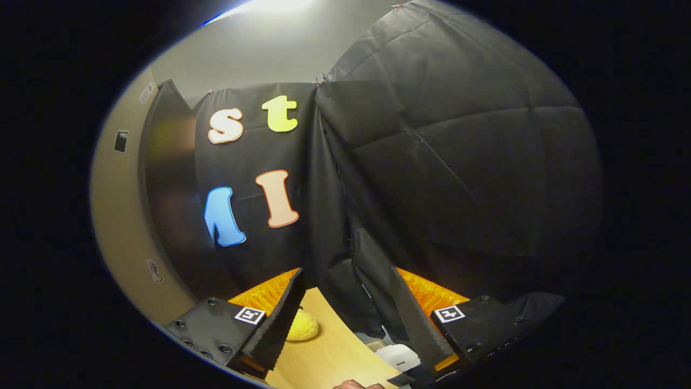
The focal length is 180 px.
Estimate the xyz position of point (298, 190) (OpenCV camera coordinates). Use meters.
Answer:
(-0.238, -0.048, 0.842)

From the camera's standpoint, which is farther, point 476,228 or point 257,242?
point 257,242

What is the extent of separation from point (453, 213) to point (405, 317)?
1.108ft

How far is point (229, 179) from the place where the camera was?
2.083 ft

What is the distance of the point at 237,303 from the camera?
2.86 inches

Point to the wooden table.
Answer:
[334,351]

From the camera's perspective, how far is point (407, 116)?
0.39 m

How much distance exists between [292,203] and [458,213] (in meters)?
0.71

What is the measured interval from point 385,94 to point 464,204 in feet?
1.35

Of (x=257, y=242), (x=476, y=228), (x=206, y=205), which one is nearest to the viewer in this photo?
(x=476, y=228)

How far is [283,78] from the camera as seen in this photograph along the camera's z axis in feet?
2.58

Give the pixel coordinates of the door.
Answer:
[124, 216]

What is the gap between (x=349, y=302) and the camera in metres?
0.86

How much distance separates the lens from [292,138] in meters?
0.82

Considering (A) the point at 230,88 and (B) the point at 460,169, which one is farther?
(A) the point at 230,88

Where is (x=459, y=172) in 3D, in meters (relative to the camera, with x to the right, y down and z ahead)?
(0.242, -0.065, 0.309)

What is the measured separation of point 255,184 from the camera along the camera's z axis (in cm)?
71.4

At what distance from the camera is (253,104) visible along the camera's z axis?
0.69 meters

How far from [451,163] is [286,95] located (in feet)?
3.10
